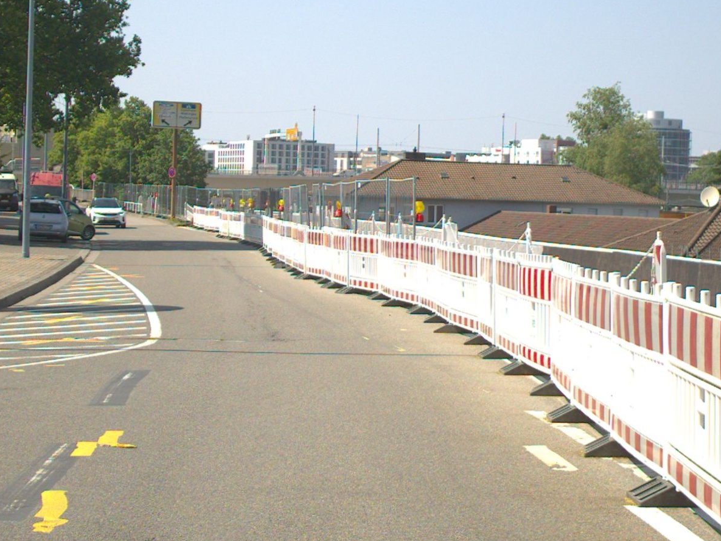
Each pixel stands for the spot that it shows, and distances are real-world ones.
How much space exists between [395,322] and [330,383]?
376 inches

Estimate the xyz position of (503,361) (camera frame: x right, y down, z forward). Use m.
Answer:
(1.42, 0.90, 20.78)

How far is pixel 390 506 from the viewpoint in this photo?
10.5 metres

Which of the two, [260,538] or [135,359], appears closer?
[260,538]

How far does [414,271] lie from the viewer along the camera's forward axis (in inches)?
1250

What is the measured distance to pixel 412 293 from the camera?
31.8m

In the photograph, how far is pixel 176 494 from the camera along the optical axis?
11.0 meters

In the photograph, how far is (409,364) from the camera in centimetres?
2040

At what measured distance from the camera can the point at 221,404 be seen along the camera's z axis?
1607 cm

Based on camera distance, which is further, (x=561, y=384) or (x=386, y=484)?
(x=561, y=384)

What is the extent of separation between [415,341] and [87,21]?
48.2 m

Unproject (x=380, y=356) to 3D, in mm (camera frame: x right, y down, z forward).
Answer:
(204, 868, 21238)

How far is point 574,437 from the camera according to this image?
547 inches

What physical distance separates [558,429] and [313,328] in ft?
39.0

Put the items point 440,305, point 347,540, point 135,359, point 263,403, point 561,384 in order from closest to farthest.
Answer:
point 347,540 → point 263,403 → point 561,384 → point 135,359 → point 440,305

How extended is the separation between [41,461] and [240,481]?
1454 millimetres

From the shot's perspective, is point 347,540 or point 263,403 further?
point 263,403

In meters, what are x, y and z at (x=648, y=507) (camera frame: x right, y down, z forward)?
(1.44, 1.17, 10.40)

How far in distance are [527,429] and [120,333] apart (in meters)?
11.1

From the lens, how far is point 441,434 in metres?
13.9

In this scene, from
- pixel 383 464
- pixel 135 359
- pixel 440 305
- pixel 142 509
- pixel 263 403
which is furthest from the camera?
pixel 440 305

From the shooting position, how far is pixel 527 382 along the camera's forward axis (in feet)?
60.1

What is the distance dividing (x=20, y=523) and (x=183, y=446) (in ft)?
10.8
